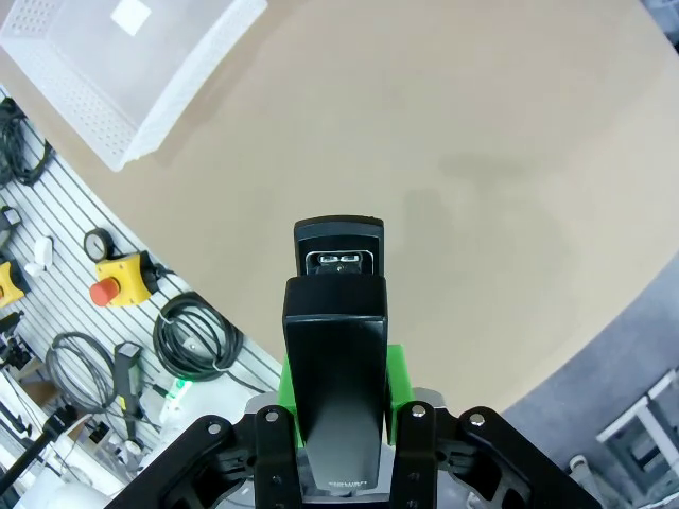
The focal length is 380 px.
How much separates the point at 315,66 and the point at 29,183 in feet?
1.96

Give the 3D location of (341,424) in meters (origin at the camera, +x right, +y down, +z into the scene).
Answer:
(0.000, 0.049, 0.110)

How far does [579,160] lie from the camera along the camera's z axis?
32.4 centimetres

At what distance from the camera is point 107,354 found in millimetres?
648

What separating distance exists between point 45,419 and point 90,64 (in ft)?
2.62

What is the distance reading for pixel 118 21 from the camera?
0.32 meters

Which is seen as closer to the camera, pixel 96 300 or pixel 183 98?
pixel 183 98

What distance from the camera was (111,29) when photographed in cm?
32.6

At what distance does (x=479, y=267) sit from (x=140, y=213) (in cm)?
37.5

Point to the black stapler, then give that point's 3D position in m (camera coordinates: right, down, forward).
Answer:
(336, 318), at (-0.001, 0.014, 0.093)

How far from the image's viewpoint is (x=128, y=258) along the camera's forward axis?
531 mm

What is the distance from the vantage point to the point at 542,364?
0.41 metres

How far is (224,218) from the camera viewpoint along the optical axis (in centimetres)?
39.0

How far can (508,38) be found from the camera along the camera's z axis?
29.5 cm

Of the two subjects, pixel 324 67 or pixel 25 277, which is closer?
pixel 324 67

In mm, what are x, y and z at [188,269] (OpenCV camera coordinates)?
(-172, 9, 415)

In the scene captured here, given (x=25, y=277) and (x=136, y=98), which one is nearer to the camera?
(x=136, y=98)

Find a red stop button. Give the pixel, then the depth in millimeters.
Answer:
[105, 288], 499 millimeters

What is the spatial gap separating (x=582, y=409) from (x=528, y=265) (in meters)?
1.58
